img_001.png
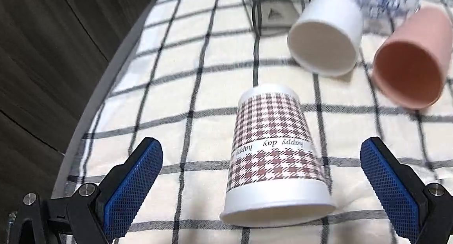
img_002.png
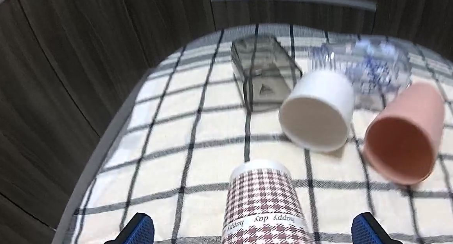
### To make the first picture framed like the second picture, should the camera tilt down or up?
up

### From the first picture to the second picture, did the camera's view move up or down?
up

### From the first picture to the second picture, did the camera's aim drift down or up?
up

